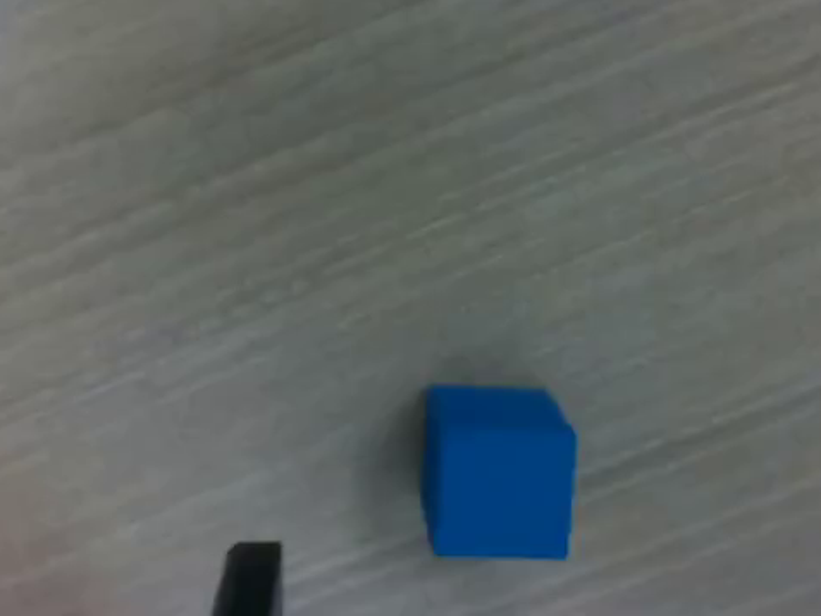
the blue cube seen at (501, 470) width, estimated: 1.2 inches
